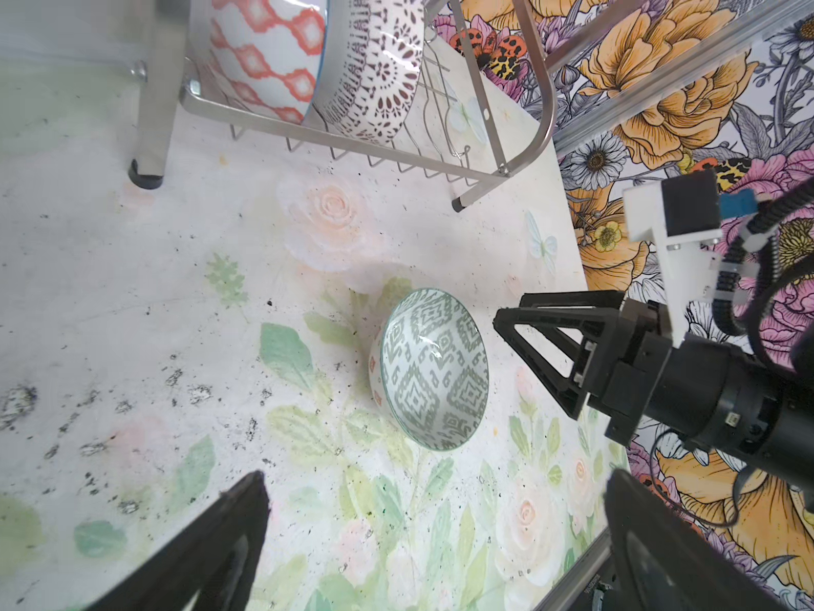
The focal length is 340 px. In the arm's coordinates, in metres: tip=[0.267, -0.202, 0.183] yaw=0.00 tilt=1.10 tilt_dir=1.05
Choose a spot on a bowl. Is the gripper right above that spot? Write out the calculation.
Bowl: at (264, 35)
Spot straight below the gripper: (233, 478)
Error right in the image ≈ -0.060 m (measured in the arm's xy plane; from this camera angle, the point appears right of the landing spot)
Error up in the image ≈ 0.176 m
Image right, in the arm's axes = (cos(yaw), sin(yaw)) = (cos(0.00), sin(0.00)) = (1.000, 0.000)
Image up, in the arm's axes = (-sin(yaw), cos(yaw)) = (0.000, 1.000)
Move = error right × image right + error up × image up = -0.060 × (1.000, 0.000) + 0.176 × (0.000, 1.000) = (-0.060, 0.176) m
New position = tip + move = (0.267, -0.202) + (-0.060, 0.176) = (0.207, -0.026) m
Distance to move = √((-0.060)² + 0.176²) = 0.186 m
Lined up (within 0.02 m)? 0.186 ≥ 0.02, so no
